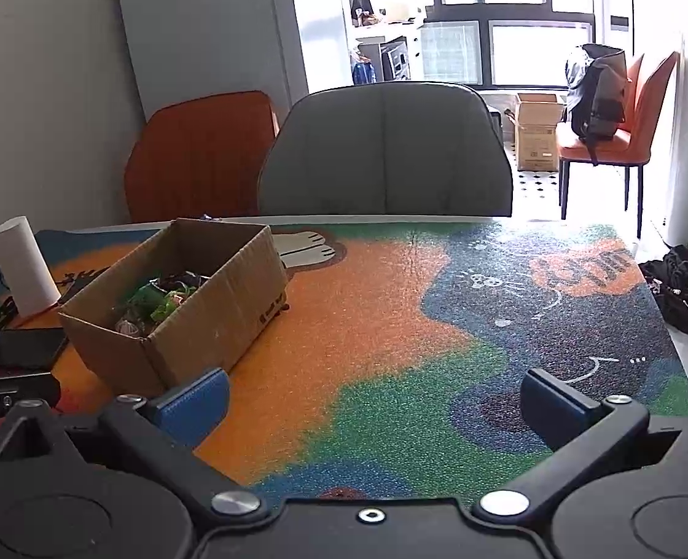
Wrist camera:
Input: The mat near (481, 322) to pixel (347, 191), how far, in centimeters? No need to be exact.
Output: My estimate is 47 cm.
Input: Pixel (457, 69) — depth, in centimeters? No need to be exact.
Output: I'd say 292 cm.
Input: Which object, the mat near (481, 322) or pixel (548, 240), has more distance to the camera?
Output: Looks like pixel (548, 240).
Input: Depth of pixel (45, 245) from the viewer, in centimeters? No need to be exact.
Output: 81 cm or so.
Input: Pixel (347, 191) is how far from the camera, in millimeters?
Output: Around 847 mm.
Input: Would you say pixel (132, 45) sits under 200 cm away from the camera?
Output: yep
